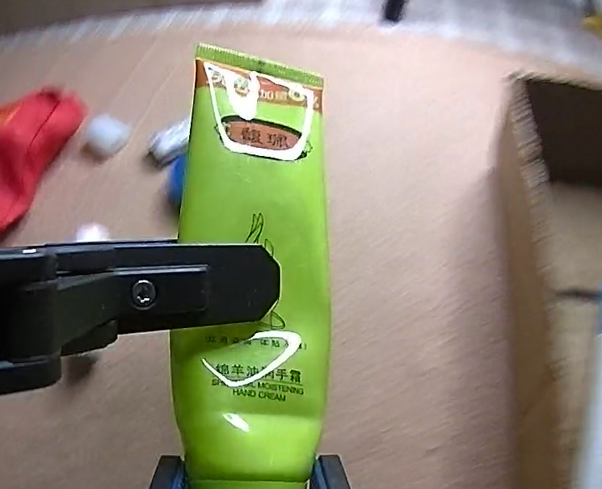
Find the real distance, not the image one, between the red pouch at column 3, row 162 and the surface at column 28, row 466. Use centimetres. ~18.7 cm.
Which has the lower depth value, the red pouch at column 3, row 162 or the surface at column 278, row 113? The surface at column 278, row 113.
Let me know the depth of the surface at column 376, row 32. Use centimetres. ~36.5 cm.
